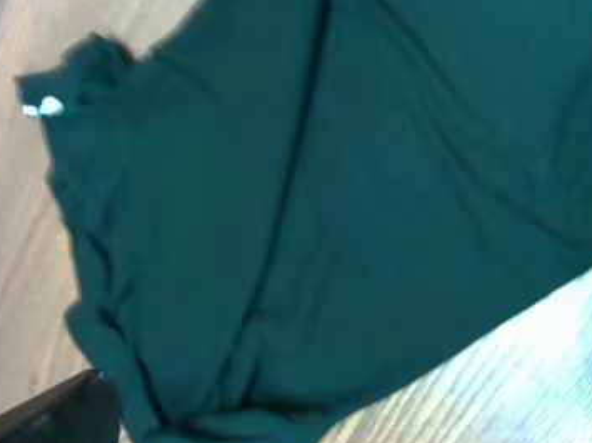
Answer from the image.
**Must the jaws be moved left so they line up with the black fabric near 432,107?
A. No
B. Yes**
A

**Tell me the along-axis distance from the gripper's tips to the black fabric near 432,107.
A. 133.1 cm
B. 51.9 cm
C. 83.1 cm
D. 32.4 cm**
D

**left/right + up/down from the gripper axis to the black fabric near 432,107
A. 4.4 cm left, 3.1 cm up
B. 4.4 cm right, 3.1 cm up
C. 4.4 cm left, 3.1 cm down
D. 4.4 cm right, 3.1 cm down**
D

